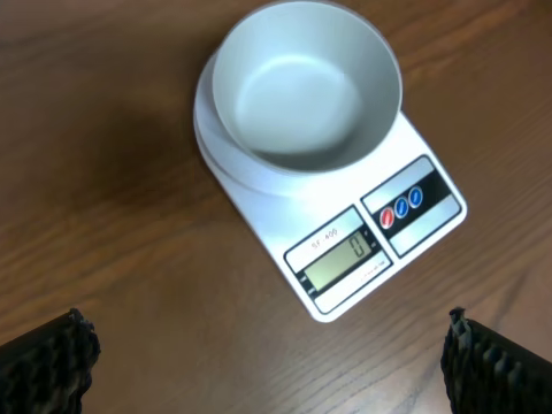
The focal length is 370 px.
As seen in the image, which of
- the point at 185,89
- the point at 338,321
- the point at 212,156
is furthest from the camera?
the point at 185,89

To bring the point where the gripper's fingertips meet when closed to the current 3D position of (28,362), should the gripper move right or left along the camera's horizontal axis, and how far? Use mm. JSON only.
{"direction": "left", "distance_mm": 47}

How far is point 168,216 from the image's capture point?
0.966ft

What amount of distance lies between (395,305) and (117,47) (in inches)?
12.44

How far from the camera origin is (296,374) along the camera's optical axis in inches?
10.93

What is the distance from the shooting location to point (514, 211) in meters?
0.314

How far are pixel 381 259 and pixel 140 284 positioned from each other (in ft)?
0.603

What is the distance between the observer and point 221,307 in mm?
284

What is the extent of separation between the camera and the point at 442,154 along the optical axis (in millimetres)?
320

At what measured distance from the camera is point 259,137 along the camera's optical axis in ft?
0.885

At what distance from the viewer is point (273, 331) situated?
0.283 m

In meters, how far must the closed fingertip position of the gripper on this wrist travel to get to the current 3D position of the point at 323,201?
0.194

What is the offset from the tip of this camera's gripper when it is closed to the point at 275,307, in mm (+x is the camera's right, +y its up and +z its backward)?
(1, -43, -191)

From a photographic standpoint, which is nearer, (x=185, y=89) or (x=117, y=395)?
(x=117, y=395)

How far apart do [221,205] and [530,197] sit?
0.859ft

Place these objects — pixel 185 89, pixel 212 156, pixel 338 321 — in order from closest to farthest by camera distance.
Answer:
pixel 212 156
pixel 338 321
pixel 185 89

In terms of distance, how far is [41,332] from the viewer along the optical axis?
7.8cm

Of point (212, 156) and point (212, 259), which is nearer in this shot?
point (212, 156)

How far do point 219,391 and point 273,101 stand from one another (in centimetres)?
21.7

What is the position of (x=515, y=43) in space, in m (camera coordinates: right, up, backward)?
(0.224, 0.153, -0.348)

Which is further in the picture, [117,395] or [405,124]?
[405,124]

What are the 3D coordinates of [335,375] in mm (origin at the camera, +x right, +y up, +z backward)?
(44, -126, -279)

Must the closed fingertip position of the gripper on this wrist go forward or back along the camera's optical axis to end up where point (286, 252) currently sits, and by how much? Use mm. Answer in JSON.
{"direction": "forward", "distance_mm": 179}

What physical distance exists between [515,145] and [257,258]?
246 millimetres

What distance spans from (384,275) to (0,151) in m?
0.319

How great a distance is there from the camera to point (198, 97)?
0.274 m

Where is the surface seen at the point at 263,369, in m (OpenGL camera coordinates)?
(-0.009, -0.121, -0.277)
